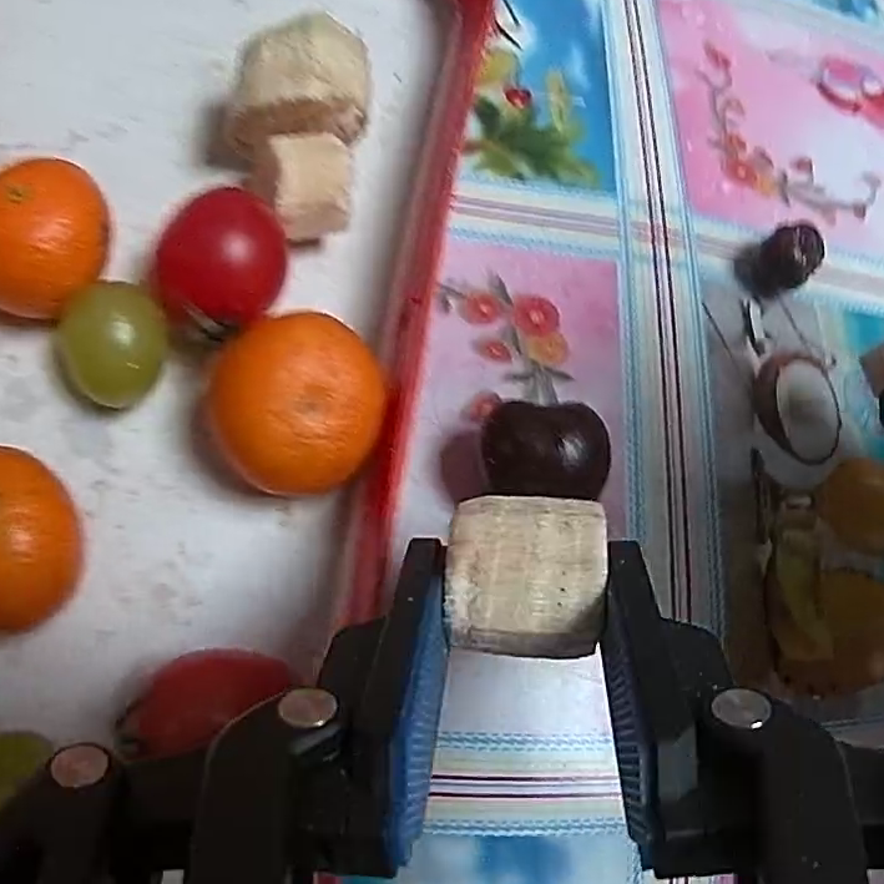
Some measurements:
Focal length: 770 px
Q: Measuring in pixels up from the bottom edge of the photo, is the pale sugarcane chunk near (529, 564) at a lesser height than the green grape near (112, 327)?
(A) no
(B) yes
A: (B)
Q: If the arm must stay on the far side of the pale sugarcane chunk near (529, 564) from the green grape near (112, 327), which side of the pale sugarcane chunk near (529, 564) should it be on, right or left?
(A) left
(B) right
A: (B)
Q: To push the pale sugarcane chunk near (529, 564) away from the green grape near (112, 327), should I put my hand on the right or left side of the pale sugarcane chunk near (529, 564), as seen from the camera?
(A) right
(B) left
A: (B)
